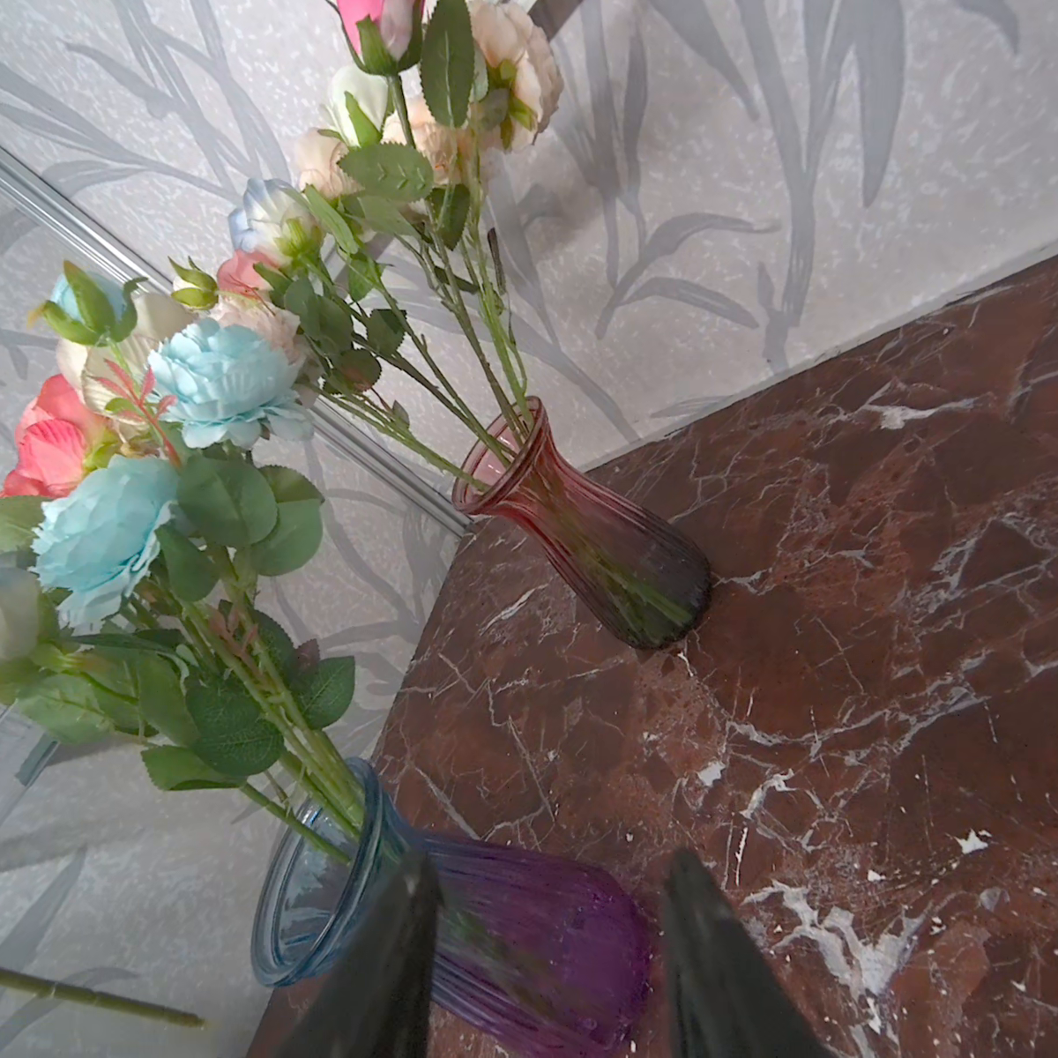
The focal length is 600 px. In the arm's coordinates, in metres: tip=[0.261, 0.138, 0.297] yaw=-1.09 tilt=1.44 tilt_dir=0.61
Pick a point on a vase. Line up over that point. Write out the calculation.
Vase: at (541, 957)
Spot straight below the gripper: below the picture
Offset right in the picture ≈ -0.203 m
Offset up in the picture ≈ 0.091 m
Picture right, in the arm's axes = (cos(yaw), sin(yaw)) = (cos(-1.09), sin(-1.09)) = (0.462, -0.887)
Picture up, in the arm's axes = (-sin(yaw), cos(yaw)) = (0.887, 0.462)
Move = offset right × picture right + offset up × picture up = -0.203 × (0.462, -0.887) + 0.091 × (0.887, 0.462) = (-0.013, 0.222) m
New position = tip + move = (0.261, 0.138) + (-0.013, 0.222) = (0.248, 0.360) m
Length of the move = √((-0.013)² + 0.222²) = 0.222 m
Lined up before the move (within 0.02 m)? 0.222 ≥ 0.02, so no
